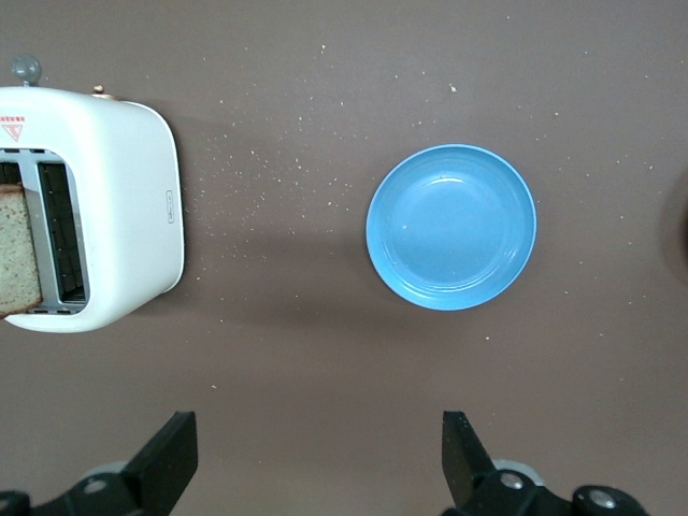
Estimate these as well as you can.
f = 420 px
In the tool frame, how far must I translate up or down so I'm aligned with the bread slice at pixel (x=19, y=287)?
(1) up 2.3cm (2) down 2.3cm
1

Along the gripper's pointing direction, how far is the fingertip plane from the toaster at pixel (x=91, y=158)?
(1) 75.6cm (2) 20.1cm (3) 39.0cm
2

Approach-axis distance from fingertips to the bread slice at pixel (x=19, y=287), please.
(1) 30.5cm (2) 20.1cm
2

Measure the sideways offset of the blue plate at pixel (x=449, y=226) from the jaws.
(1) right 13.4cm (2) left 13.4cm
1

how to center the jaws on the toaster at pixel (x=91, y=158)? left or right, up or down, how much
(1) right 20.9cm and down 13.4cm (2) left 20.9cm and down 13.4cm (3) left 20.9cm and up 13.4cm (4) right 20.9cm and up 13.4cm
3

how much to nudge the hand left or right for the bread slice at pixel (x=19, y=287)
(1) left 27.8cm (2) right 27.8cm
1

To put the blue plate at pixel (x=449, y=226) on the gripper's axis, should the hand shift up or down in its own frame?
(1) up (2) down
1

